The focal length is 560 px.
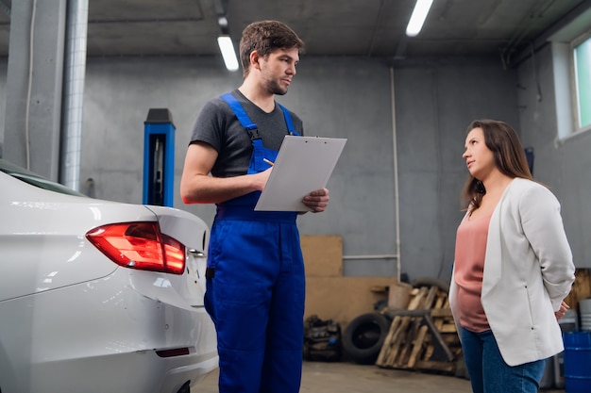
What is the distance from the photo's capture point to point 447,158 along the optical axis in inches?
350

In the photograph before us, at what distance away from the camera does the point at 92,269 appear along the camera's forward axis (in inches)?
72.4

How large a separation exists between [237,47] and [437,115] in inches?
133

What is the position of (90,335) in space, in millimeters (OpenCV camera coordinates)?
(-663, 448, 1794)

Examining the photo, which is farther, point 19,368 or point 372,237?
point 372,237

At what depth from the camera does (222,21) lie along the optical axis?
7.47 meters

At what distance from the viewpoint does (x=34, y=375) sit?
1.77 meters

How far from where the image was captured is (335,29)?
26.7 feet

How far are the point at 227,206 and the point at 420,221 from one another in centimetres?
727

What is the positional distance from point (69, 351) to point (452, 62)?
8489 mm

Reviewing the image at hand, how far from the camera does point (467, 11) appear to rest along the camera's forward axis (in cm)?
755

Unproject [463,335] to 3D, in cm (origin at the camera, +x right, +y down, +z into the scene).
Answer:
(64, 53, 212)

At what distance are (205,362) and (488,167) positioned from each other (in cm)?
134

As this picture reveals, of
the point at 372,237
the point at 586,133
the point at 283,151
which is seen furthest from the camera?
the point at 372,237

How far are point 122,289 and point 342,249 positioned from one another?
6.98m

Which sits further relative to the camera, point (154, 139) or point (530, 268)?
point (154, 139)

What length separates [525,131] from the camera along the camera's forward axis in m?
8.72

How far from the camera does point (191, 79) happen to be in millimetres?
9047

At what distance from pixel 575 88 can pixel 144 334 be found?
7.63m

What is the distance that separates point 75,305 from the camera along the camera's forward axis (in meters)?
1.80

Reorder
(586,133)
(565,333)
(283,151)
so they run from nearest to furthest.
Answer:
(283,151) < (565,333) < (586,133)

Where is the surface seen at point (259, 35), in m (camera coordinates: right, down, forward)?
(-0.13, -0.58, 1.99)
